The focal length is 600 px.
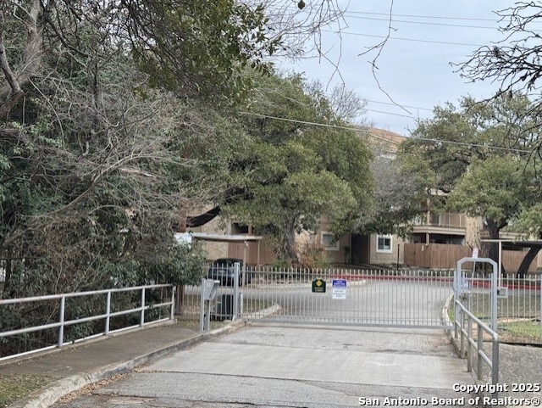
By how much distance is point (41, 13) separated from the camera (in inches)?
401

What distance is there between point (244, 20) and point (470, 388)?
19.1 feet

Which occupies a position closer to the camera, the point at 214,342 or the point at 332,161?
the point at 214,342

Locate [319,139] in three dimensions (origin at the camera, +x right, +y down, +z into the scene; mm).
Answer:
(1617, -2137, 19875)

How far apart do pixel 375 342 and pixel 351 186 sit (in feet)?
26.9

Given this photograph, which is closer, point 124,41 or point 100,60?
point 124,41

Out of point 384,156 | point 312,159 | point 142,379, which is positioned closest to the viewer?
point 142,379

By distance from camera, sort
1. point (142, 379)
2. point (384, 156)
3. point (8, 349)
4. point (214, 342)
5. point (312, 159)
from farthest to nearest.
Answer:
point (384, 156) > point (312, 159) > point (214, 342) > point (8, 349) > point (142, 379)

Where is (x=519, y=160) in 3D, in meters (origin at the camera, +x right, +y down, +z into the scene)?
(11.29, -1.96, 27.19)

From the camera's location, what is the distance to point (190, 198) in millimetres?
15148

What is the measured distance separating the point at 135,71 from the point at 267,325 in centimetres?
840

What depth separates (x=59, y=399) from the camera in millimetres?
7383

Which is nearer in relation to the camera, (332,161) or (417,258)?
(332,161)

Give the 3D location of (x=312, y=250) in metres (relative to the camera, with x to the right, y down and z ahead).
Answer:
(2.66, 2.96, 38.03)

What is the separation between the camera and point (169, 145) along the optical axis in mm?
14414

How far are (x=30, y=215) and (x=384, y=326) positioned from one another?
32.2 feet

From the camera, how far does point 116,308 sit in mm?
13945

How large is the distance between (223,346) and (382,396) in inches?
214

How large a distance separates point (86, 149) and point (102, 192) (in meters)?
2.03

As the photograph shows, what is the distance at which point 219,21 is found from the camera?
659 cm

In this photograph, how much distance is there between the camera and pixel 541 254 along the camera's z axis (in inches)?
2153

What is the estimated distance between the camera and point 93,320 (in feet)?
39.9

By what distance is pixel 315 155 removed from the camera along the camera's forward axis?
762 inches
